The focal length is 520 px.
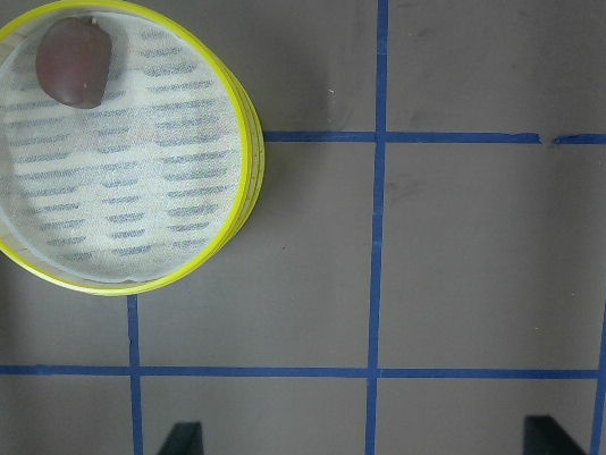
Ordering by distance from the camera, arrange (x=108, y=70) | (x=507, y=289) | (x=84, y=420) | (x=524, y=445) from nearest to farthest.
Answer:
(x=524, y=445) → (x=108, y=70) → (x=507, y=289) → (x=84, y=420)

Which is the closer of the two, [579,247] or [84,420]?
[579,247]

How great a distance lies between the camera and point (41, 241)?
43.6 centimetres

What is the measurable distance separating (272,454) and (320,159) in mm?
312

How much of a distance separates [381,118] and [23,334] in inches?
16.49

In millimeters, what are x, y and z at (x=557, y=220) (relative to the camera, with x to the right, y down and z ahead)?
(249, -7, 504)

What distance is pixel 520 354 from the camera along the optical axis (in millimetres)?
526

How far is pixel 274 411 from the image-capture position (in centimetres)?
54.4

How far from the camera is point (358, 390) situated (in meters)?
0.538

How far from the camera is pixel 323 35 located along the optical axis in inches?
19.16

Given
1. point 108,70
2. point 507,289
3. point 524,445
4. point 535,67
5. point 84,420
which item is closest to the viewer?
point 524,445

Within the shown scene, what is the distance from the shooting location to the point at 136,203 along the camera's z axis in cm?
43.0

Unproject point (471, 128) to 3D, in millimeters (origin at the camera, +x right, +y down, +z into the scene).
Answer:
(160, -94, 494)

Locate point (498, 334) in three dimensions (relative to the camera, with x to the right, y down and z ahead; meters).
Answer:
(0.198, 0.108, 0.523)

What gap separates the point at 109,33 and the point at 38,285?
0.268m

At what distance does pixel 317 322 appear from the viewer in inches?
20.81

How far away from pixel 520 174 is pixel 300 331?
266mm

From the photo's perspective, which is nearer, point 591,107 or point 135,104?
point 135,104

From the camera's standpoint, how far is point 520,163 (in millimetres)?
497

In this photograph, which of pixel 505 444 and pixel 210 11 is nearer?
pixel 210 11

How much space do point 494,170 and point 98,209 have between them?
14.11 inches

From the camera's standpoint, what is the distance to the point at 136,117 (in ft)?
1.379

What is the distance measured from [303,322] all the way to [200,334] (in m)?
0.105
